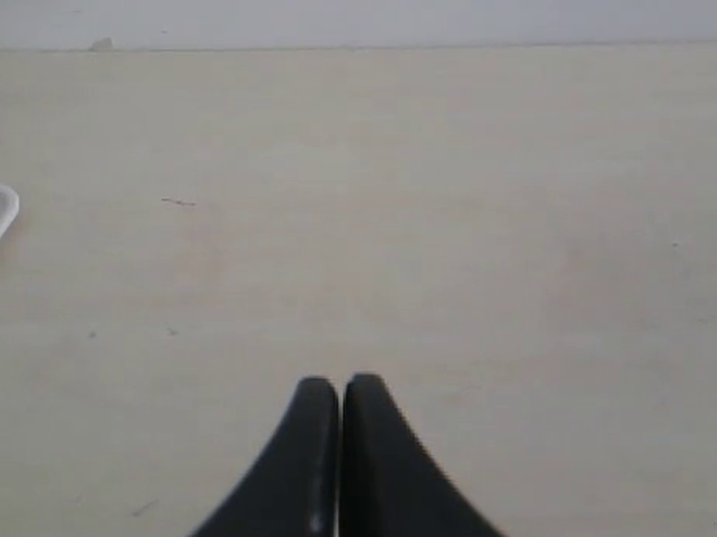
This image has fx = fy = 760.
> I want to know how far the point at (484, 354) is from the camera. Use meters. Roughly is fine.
0.37 meters
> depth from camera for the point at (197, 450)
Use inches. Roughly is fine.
13 inches
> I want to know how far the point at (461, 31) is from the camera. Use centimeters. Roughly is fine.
66 centimeters
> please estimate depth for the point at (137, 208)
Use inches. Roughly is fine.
19 inches
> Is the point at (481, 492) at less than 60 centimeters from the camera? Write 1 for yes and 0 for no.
1
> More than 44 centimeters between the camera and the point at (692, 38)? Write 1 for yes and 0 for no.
1
